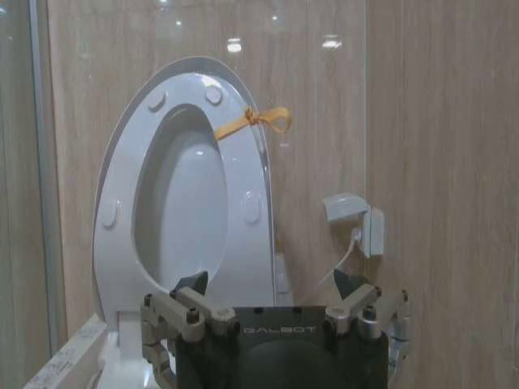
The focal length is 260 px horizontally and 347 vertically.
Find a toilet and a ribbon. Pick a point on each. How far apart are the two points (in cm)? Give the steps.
Toilet: at (184, 210), depth ≈ 60.6 cm
Ribbon: at (269, 117), depth ≈ 53.9 cm
Offset across the image ≈ 24.3 cm
Depth offset = 60.6 - 53.9 = 6.7 cm
Total distance = √(offset across the image² + depth offset²) = √(24.3² + 6.7²) = 25.2 cm
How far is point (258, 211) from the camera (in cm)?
50.8
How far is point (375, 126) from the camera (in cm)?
74.9
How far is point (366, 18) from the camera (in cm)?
81.3
